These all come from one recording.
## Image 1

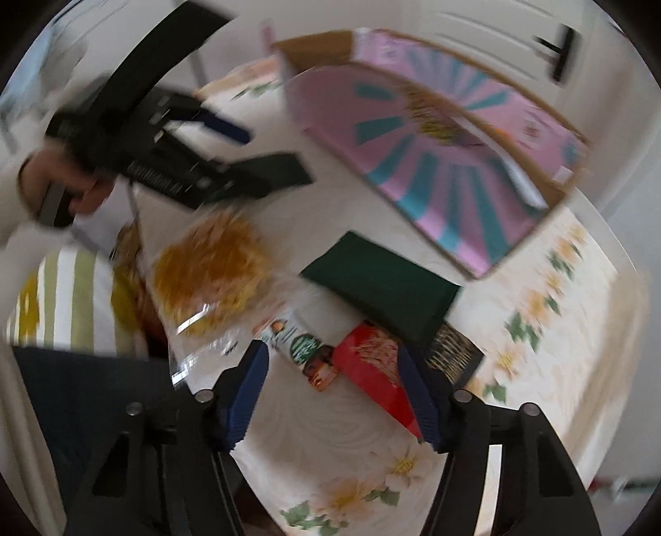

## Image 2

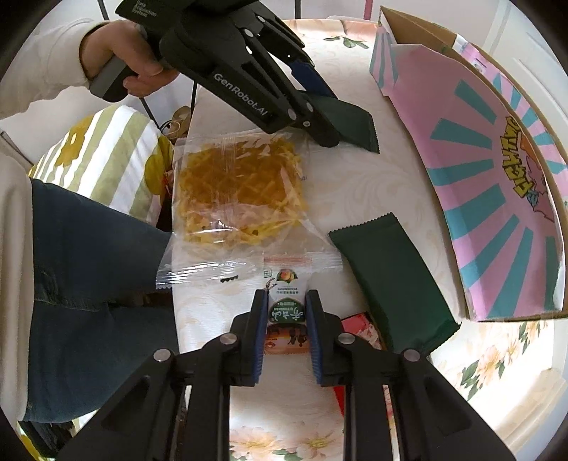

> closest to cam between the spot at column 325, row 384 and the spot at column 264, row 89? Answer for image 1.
The spot at column 325, row 384.
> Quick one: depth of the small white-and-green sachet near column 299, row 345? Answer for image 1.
Approx. 15cm.
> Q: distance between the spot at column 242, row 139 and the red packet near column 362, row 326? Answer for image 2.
Approx. 14cm.
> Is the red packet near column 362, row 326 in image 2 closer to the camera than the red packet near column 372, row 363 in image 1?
Yes.
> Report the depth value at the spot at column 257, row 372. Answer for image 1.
Approx. 10cm.
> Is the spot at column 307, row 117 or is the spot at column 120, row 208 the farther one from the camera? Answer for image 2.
The spot at column 120, row 208.
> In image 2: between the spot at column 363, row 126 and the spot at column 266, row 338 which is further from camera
The spot at column 363, row 126.
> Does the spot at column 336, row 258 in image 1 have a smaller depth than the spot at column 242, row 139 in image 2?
No.
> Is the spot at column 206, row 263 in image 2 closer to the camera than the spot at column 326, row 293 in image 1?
Yes.
